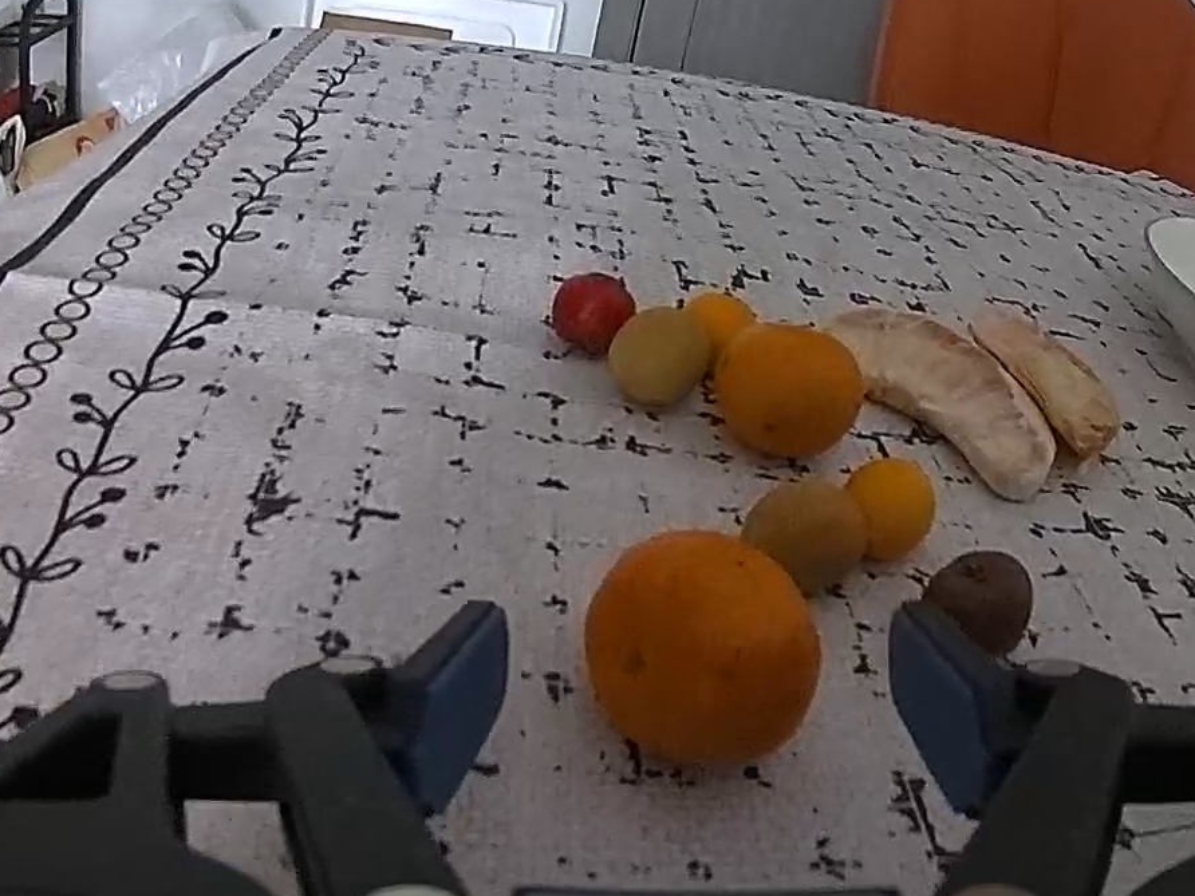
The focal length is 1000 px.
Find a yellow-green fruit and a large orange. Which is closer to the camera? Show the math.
Yellow-green fruit: pixel (658, 356), depth ≈ 26.6 cm
Large orange: pixel (702, 640), depth ≈ 16.0 cm
Depths: 16.0 < 26.6
Closer: large orange
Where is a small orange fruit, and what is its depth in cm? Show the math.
Pixel: (784, 381)
Edges: (715, 379), (861, 403)
Span in the image = √((861 - 715)² + (403 - 379)²) = 148 px
Physical span ≈ 3.9 cm
Depth = focal length · physical span / span in the image = 1000 · 3.9 / 148 = 26.4 cm
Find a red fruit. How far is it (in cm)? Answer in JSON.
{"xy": [591, 308], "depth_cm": 28.0}
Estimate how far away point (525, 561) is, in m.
0.208
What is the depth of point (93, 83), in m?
1.599
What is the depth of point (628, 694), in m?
0.162
